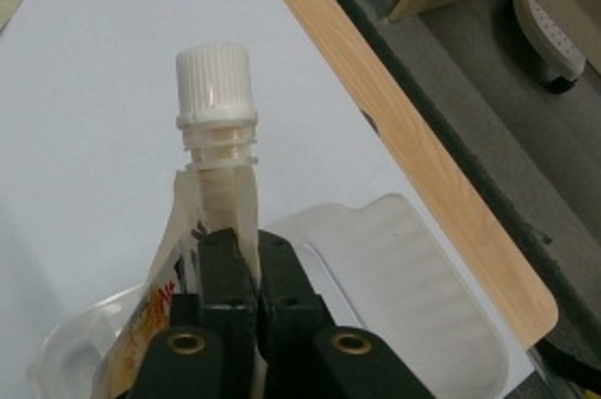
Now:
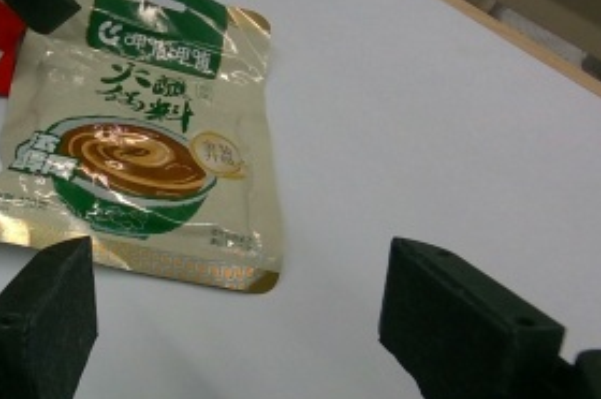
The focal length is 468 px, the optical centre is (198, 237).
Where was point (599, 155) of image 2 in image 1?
[270, 95]
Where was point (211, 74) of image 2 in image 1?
out of view
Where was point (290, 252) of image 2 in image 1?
out of view
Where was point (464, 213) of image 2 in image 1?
[114, 106]
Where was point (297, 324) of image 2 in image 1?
out of view
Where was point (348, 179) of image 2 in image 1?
[42, 69]
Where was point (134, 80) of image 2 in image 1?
out of view
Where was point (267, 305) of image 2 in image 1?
out of view
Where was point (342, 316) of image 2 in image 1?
out of view
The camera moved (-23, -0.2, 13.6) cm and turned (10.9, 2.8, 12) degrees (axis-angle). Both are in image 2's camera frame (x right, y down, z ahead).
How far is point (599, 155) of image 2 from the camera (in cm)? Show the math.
Same point in image 1: (270, 95)
Lens distortion: small
With the camera's turn undone = (270, 95) rotated by (-10.9, -2.8, -12) degrees = (224, 179)
Shift in x = 224 − 599 = -375 px
Pixels from centre = 224 − 198 = 26 px
Depth = (focal length × move right − pixels from centre × move ahead) / shift = (468 × (-23) − 26 × 13.6) / (-375) = (-10764 − 353.6) / (-375) = -11117.6 / (-375) = 29.6 cm
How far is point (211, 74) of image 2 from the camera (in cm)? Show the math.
Same point in image 1: out of view, so can't triangulate
Depth by eye ≈ 25.5 cm
